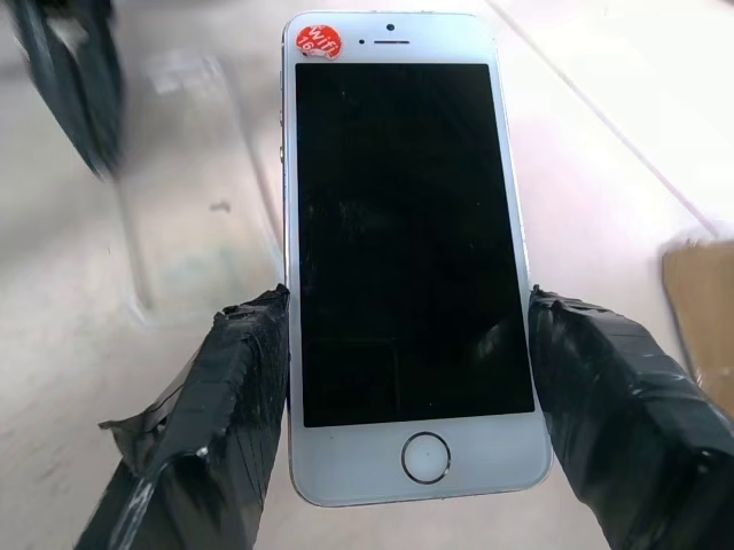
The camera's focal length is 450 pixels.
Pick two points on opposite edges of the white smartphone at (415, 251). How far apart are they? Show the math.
True size ≈ 5.3 cm
Edge pixels: (287, 262), (522, 242)
Size in pixels = √((522 - 287)² + (262 - 242)²) = 236 px
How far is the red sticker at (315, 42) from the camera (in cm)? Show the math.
True size ≈ 1.1 cm
Edge pixels: (296, 42), (341, 42)
Size in pixels = 341 - 296 = 45 px
Depth = focal length × true size / size in pixels = 450 × 1.1 / 45 = 11.0 cm
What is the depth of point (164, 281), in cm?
17.8
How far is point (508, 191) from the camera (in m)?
0.106
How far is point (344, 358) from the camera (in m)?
0.093
